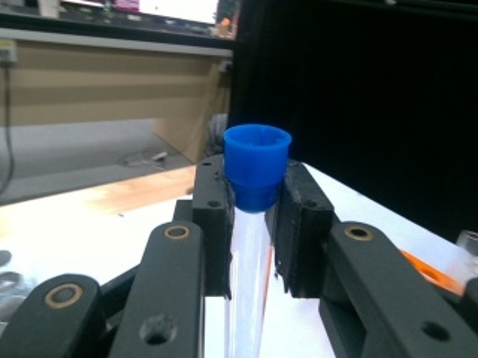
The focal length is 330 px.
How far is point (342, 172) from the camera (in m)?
1.28
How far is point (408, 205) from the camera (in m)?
1.09
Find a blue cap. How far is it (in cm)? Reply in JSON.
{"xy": [262, 167], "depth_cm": 8.7}
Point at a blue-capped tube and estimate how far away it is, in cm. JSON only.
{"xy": [265, 136], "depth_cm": 9.7}
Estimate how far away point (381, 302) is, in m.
0.05
